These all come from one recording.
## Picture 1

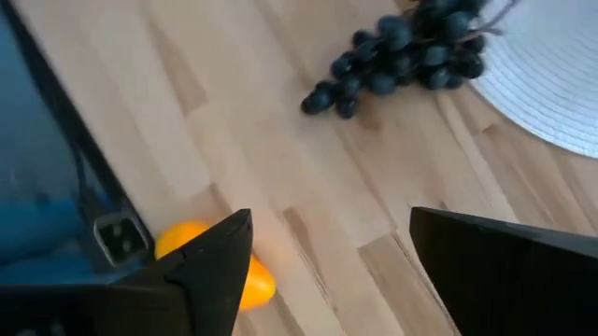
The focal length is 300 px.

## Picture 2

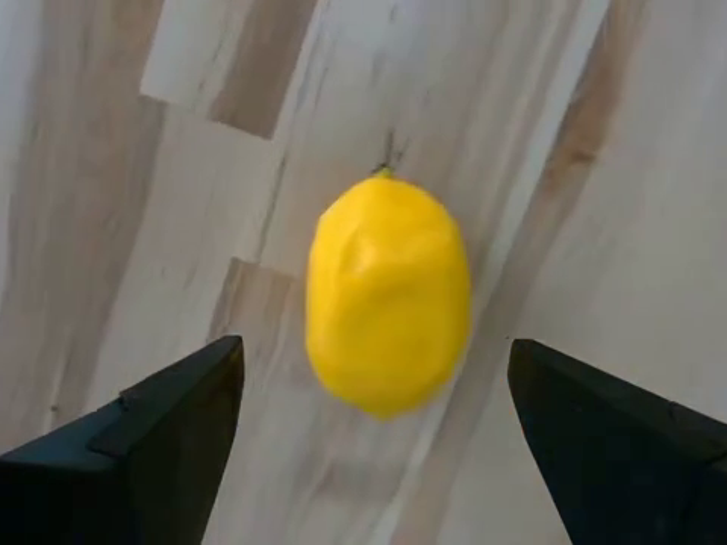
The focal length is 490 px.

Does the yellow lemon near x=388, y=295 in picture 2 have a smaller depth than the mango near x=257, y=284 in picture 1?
Yes
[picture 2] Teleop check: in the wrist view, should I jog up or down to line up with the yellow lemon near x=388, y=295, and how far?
Up by 9 millimetres
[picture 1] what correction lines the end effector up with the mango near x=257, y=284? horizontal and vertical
Left by 50 millimetres, down by 127 millimetres
